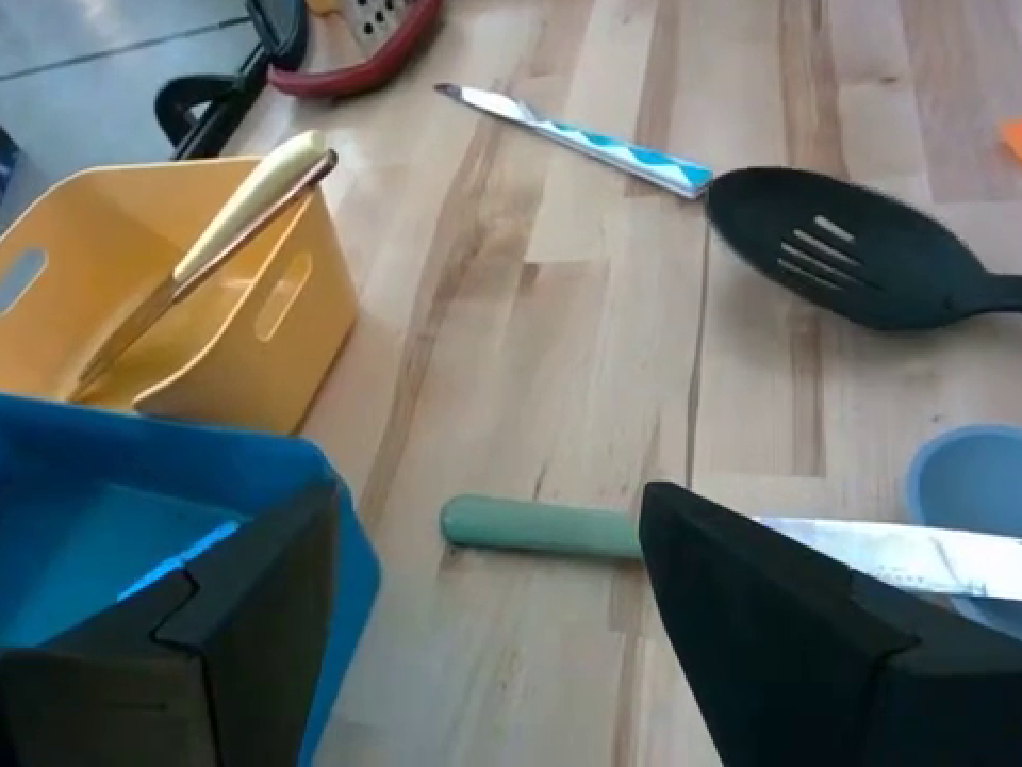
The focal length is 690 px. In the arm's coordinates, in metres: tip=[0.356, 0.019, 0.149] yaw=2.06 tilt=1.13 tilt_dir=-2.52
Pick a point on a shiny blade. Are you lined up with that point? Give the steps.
Shiny blade: pixel (931, 561)
Going straight down, the gripper lands at: (595, 760)
Offset right in the image ≈ 0.103 m
Offset up in the image ≈ 0.036 m
Image right, in the arm's axes = (cos(yaw), sin(yaw)) = (cos(2.06), sin(2.06)) = (-0.470, 0.883)
Image up, in the arm's axes = (-sin(yaw), cos(yaw)) = (-0.883, -0.470)
Move = offset right × image right + offset up × image up = 0.103 × (-0.470, 0.883) + 0.036 × (-0.883, -0.470) = (-0.080, 0.074) m
Goal = tip + move = (0.356, 0.019) + (-0.080, 0.074) = (0.276, 0.093) m
Length of the move = √((-0.080)² + 0.074²) = 0.109 m
Lined up (within 0.02 m)? 0.109 ≥ 0.02, so no
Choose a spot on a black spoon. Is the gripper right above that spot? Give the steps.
Black spoon: pixel (852, 248)
Going straight down, the gripper lands at: (595, 760)
Offset right in the image ≈ 0.132 m
Offset up in the image ≈ 0.168 m
Image right, in the arm's axes = (cos(yaw), sin(yaw)) = (cos(2.06), sin(2.06)) = (-0.470, 0.883)
Image up, in the arm's axes = (-sin(yaw), cos(yaw)) = (-0.883, -0.470)
Move = offset right × image right + offset up × image up = 0.132 × (-0.470, 0.883) + 0.168 × (-0.883, -0.470) = (-0.210, 0.038) m
Goal = tip + move = (0.356, 0.019) + (-0.210, 0.038) = (0.146, 0.057) m
Length of the move = √((-0.210)² + 0.038²) = 0.213 m
Lined up (within 0.02 m)? 0.213 ≥ 0.02, so no
